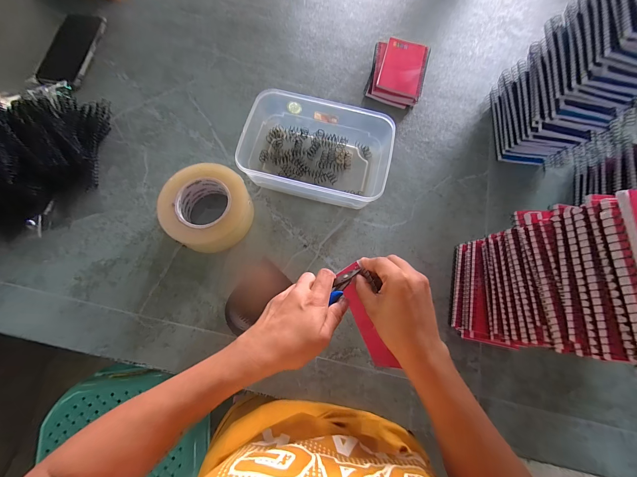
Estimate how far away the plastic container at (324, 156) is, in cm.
45.9
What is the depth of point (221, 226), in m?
0.39
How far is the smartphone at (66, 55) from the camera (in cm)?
54.8
